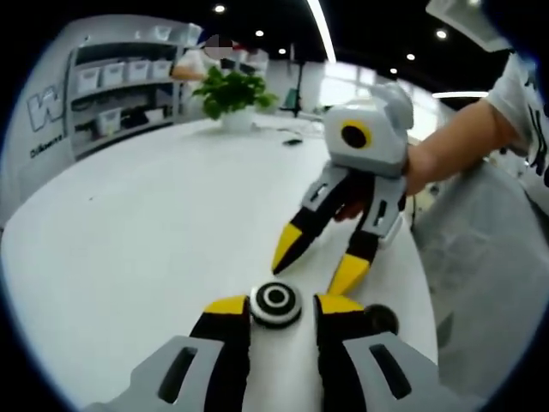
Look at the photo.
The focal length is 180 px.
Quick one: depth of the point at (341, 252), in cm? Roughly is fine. That's 20cm.
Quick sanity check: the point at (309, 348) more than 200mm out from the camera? No
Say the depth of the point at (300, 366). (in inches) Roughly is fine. Roughly 4in from the viewpoint.
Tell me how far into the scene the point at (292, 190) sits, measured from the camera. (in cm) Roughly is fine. Maybe 32cm.
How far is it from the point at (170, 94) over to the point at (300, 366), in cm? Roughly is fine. Best guess: 313cm.
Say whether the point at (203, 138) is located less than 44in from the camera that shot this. Yes
